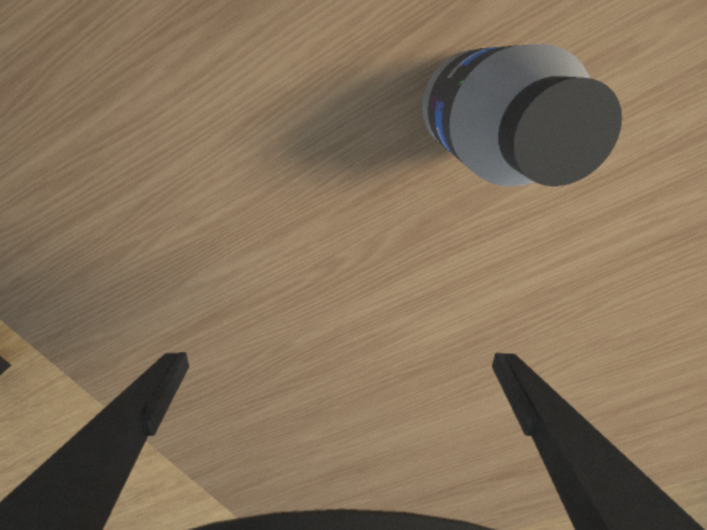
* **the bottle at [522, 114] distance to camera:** 4.3 in.
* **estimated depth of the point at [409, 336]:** 10.6 in.
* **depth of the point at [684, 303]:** 10.2 in.
